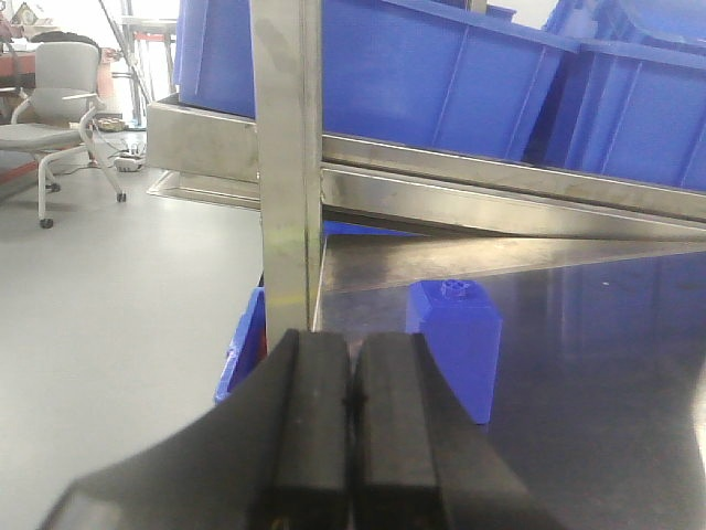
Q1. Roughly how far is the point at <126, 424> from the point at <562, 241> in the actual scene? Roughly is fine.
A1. 118 cm or so.

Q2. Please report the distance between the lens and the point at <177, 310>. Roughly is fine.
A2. I'd estimate 185 cm.

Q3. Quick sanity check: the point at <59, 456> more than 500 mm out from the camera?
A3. Yes.

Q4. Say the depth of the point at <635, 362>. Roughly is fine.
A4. Its depth is about 39 cm.

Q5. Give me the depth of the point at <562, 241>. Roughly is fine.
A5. Close to 61 cm.

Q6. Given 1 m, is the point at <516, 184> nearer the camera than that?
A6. Yes.

